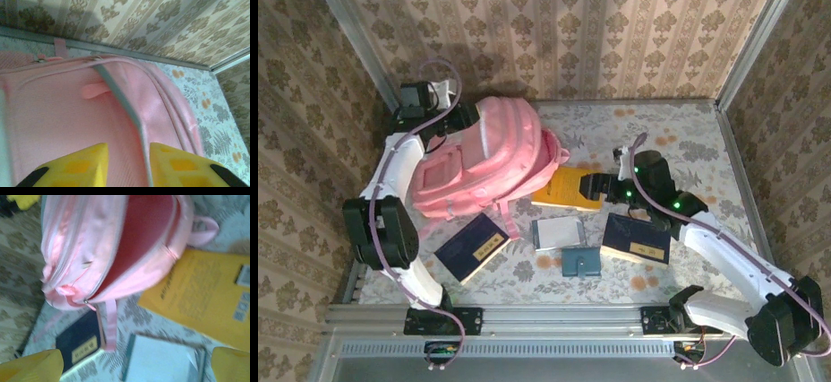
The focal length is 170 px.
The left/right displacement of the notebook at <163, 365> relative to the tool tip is 1.9 inches to the right.
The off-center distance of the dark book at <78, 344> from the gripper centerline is 5.7 inches to the left.
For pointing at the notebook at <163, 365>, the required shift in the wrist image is down.
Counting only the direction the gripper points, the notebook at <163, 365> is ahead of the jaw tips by 5.1 inches.
